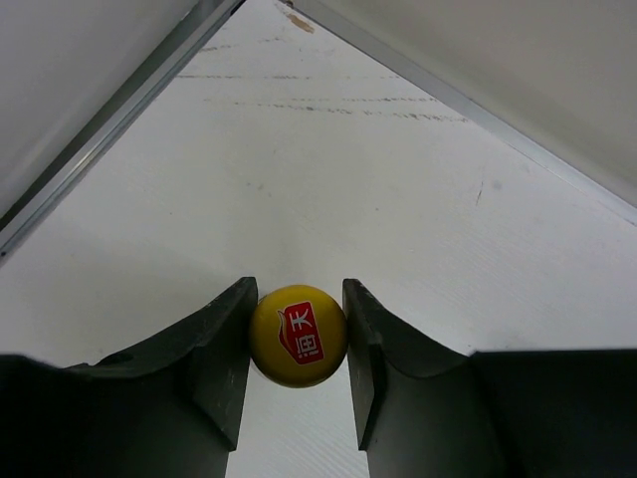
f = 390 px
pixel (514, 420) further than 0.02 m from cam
Yes.

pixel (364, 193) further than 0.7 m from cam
No.

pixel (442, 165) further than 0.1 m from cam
Yes.

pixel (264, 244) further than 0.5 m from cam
No.

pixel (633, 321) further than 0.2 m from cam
Yes.

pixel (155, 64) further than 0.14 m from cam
Yes.

